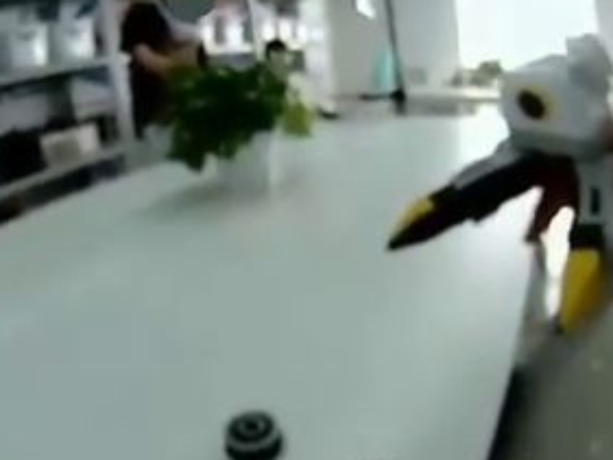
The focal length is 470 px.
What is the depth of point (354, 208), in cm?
81.9
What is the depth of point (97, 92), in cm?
275.1
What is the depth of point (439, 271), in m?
0.555
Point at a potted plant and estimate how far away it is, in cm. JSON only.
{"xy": [225, 112], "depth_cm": 88.8}
